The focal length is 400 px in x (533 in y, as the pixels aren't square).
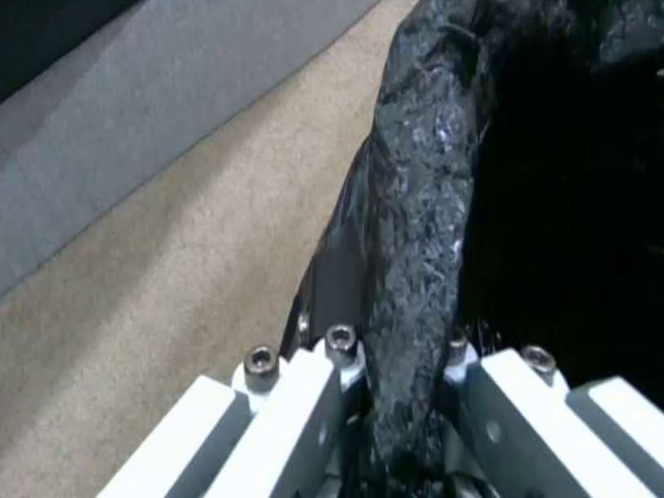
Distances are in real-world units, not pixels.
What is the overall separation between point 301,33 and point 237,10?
0.438 feet

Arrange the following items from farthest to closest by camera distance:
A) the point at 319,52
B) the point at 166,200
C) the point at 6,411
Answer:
the point at 319,52, the point at 166,200, the point at 6,411

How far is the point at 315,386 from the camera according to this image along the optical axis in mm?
86

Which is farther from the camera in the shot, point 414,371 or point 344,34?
point 344,34

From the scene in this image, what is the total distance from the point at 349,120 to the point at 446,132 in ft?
1.666

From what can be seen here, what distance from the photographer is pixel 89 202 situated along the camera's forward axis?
47.3 cm

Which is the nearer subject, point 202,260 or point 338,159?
point 202,260

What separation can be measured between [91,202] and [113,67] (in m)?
0.132

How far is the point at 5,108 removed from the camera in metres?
0.352

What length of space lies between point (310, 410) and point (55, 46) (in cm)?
38.7

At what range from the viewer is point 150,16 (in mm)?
422

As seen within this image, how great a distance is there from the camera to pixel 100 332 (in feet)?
1.430

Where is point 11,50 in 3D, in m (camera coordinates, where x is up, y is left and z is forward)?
(0.117, 0.251, 0.308)

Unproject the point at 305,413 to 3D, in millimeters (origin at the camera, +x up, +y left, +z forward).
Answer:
(-24, 5, 79)

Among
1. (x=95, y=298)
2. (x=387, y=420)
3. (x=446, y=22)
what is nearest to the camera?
(x=387, y=420)

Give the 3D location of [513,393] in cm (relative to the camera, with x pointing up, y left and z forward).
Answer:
(-2.2, -3.6, 8.0)

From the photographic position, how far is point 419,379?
92 millimetres

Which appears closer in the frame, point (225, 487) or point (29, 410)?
point (225, 487)

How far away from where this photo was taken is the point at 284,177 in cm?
54.7

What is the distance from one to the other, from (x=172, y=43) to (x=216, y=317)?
9.54 inches

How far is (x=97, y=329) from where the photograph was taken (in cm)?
43.8

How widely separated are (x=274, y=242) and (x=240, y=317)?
8.5 cm

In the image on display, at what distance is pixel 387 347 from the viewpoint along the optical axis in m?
0.095
